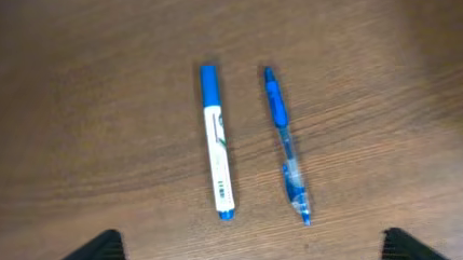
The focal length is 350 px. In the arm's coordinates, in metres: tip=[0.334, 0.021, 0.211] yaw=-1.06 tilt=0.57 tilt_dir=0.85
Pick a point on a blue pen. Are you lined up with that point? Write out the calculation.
Blue pen: at (296, 191)
Going straight down, the gripper lands at: (307, 180)
Error right in the image ≈ -0.009 m
Error up in the image ≈ -0.009 m
Image right, in the arm's axes = (cos(yaw), sin(yaw)) = (cos(-1.06), sin(-1.06)) = (0.489, -0.872)
Image up, in the arm's axes = (-sin(yaw), cos(yaw)) = (0.872, 0.489)
Move = error right × image right + error up × image up = -0.009 × (0.489, -0.872) + (-0.009) × (0.872, 0.489) = (-0.012, 0.003) m
Goal = tip + move = (0.334, 0.021) + (-0.012, 0.003) = (0.322, 0.024) m
Distance to move = √((-0.012)² + 0.003²) = 0.012 m
Lined up (within 0.02 m)? 0.012 < 0.02, so yes
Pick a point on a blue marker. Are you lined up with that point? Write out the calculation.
Blue marker: at (217, 145)
Going straight down, the gripper lands at: (307, 180)
Error right in the image ≈ -0.079 m
Error up in the image ≈ 0.031 m
Image right, in the arm's axes = (cos(yaw), sin(yaw)) = (cos(-1.06), sin(-1.06)) = (0.489, -0.872)
Image up, in the arm's axes = (-sin(yaw), cos(yaw)) = (0.872, 0.489)
Move = error right × image right + error up × image up = -0.079 × (0.489, -0.872) + 0.031 × (0.872, 0.489) = (-0.012, 0.084) m
Goal = tip + move = (0.334, 0.021) + (-0.012, 0.084) = (0.322, 0.105) m
Distance to move = √((-0.012)² + 0.084²) = 0.085 m
Lined up (within 0.02 m)? 0.085 ≥ 0.02, so no
